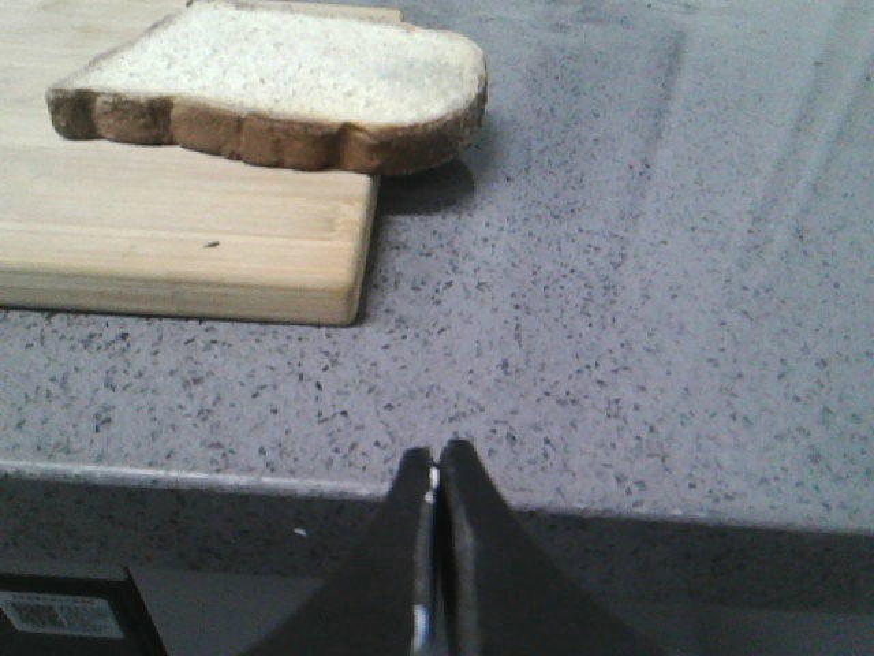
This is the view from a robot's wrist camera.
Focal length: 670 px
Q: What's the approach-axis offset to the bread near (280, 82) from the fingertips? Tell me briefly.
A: 15.5cm in the pointing direction.
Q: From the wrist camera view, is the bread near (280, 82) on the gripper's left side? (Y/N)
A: Y
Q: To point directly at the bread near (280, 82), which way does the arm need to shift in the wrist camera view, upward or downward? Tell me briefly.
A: Go up to aim at the bread near (280, 82).
